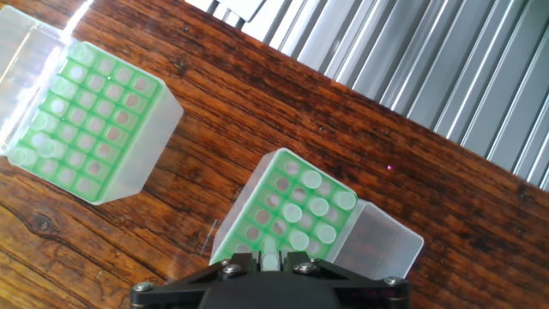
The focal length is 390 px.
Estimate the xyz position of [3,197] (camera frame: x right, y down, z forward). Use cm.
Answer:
(-32.5, 5.5, 46.0)

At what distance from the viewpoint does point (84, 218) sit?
0.46 metres

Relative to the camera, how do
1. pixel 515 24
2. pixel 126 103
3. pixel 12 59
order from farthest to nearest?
1. pixel 515 24
2. pixel 12 59
3. pixel 126 103

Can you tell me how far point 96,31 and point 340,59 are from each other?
307 mm

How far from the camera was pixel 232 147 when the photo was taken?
1.579 ft

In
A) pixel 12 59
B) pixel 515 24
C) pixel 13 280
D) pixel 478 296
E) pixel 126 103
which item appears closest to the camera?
pixel 126 103

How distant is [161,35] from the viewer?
1.593 feet

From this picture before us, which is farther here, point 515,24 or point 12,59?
point 515,24

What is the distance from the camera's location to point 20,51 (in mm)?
401

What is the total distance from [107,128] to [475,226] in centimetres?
44.3

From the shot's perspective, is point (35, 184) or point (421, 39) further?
point (421, 39)

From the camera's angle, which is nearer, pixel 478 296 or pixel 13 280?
pixel 13 280

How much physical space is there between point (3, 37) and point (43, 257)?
250mm

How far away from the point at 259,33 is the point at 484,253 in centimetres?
39.8

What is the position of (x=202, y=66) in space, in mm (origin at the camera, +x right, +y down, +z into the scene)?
(-93, -106, 486)

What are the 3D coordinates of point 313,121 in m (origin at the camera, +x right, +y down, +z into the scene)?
(0.046, -0.037, 0.490)

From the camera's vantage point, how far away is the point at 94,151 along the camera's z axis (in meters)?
0.34

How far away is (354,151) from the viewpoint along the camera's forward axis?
49.0 cm

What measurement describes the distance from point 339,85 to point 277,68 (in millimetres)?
82

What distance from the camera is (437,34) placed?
51.2cm

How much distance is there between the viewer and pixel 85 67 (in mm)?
343

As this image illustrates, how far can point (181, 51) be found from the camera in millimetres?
486

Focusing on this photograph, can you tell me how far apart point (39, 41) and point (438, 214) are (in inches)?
19.63
